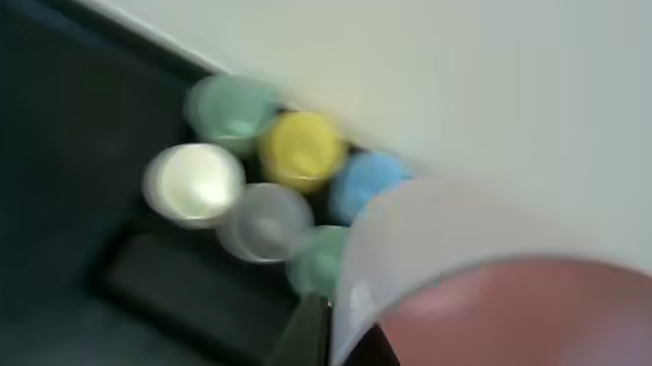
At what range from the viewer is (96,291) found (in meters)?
0.390

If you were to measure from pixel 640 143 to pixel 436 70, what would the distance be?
156 millimetres

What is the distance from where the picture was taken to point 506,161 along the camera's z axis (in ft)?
1.192

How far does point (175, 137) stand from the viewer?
0.464 m

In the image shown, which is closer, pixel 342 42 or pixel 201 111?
pixel 342 42

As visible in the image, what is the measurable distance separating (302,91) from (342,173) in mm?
93

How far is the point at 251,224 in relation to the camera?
37.6 centimetres

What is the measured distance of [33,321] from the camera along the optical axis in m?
0.368

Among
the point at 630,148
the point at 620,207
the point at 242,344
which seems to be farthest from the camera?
the point at 242,344

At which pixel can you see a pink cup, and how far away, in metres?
[520, 330], 0.127 metres

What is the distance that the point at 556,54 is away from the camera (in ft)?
0.946

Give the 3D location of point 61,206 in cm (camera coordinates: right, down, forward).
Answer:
(-27.7, 2.4, 41.1)

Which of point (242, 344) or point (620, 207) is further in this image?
point (242, 344)

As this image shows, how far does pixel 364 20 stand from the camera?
0.326 metres

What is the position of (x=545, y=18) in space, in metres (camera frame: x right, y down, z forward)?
(0.147, -0.111, 0.278)

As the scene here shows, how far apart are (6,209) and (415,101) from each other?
418 mm

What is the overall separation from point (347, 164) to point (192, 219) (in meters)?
0.165

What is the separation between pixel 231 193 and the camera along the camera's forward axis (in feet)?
1.245
